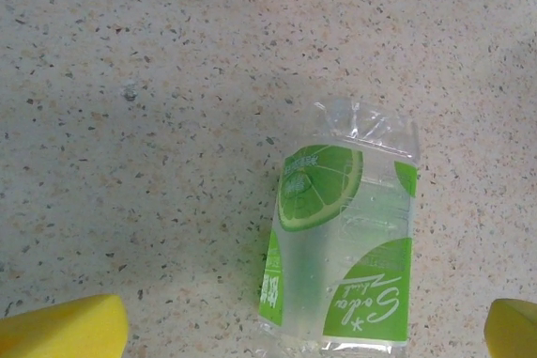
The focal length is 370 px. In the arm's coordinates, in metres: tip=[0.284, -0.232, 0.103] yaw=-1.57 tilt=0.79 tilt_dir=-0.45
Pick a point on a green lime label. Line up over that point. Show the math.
Green lime label: pixel (343, 239)
Going straight down, the gripper lands at: (230, 291)
Offset right in the picture ~ 0.029 m
Offset up in the picture ~ 0.023 m
Picture right, in the arm's axes = (cos(yaw), sin(yaw)) = (cos(-1.57), sin(-1.57)) = (0.001, -1.000)
Picture up, in the arm's axes = (-sin(yaw), cos(yaw)) = (1.000, 0.001)
Move = offset right * picture right + offset up * picture up = 0.029 * (0.001, -1.000) + 0.023 * (1.000, 0.001) = (0.023, -0.029) m
New position = tip + move = (0.284, -0.232) + (0.023, -0.029) = (0.307, -0.261) m
Distance to move = sqrt(0.023**2 + (-0.029)**2) = 0.037 m
Lined up before the move (within 0.02 m)? 0.037 >= 0.02, so no
